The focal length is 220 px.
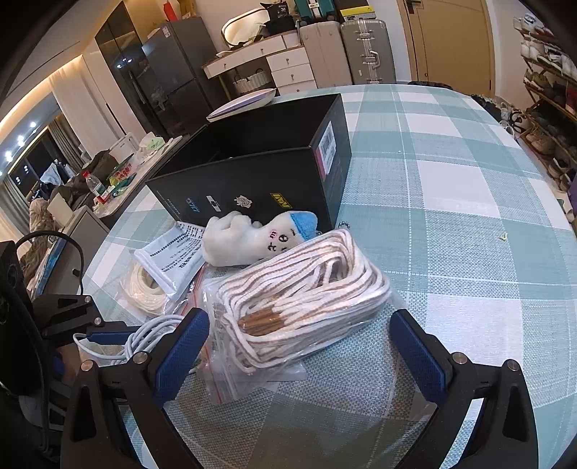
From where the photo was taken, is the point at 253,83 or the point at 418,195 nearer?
the point at 418,195

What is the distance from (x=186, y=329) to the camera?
88 millimetres

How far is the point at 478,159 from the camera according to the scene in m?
0.17

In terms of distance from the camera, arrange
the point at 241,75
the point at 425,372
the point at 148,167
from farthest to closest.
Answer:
the point at 241,75 > the point at 148,167 > the point at 425,372

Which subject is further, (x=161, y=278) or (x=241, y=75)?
(x=241, y=75)

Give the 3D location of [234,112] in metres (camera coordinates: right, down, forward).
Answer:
(-0.149, -0.316, 0.421)

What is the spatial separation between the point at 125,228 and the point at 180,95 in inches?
90.03

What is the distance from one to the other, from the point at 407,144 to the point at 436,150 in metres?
0.04

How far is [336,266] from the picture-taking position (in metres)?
0.12

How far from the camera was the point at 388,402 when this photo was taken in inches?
3.51

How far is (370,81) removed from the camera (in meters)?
1.27

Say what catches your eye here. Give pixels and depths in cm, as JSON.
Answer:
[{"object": "checked table", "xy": [469, 217], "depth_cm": 13.9}]

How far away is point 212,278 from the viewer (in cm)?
17.0

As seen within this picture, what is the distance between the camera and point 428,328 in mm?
106

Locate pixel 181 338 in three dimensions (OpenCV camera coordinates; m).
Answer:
(-0.051, 0.039, 0.081)

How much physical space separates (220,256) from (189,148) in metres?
0.16

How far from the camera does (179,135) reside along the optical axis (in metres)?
2.25

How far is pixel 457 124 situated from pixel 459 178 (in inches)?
6.07
